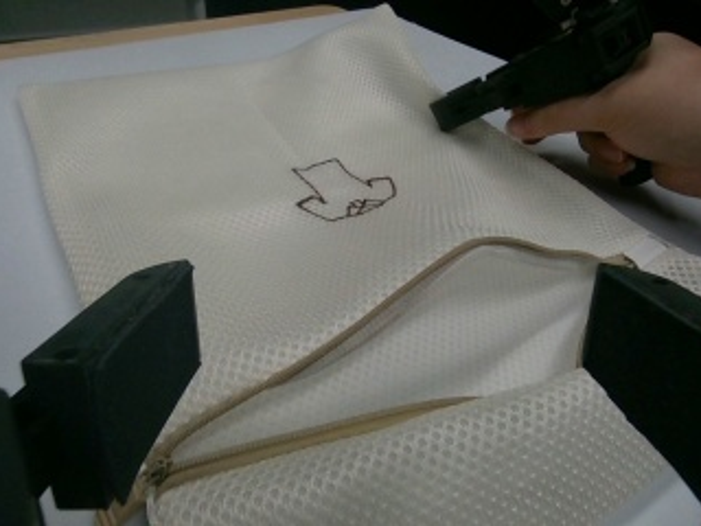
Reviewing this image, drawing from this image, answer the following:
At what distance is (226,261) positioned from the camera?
0.227 metres

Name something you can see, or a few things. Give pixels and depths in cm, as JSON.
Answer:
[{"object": "bag", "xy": [244, 143], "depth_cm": 30.9}]

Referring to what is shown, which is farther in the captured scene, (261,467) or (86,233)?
(86,233)

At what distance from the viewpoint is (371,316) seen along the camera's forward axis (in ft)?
0.649

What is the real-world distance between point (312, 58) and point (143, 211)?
23.0cm

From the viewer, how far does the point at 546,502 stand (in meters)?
0.157

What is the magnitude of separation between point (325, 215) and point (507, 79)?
0.489ft

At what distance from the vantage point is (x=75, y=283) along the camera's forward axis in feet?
0.693

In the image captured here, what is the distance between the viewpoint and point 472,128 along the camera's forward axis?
1.173ft

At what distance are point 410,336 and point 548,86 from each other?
190 millimetres

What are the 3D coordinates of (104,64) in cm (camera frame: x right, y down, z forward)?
(-19.7, -15.9, 37.7)

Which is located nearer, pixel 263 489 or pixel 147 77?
pixel 263 489

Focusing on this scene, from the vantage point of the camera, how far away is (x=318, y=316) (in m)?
0.199

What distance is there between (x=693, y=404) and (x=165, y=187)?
25.8cm

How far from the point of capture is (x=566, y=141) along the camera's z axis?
0.382 meters

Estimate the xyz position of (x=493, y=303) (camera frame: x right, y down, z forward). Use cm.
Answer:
(6.7, 1.9, 22.3)

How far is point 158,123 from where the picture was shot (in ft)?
1.040

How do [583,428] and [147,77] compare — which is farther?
[147,77]
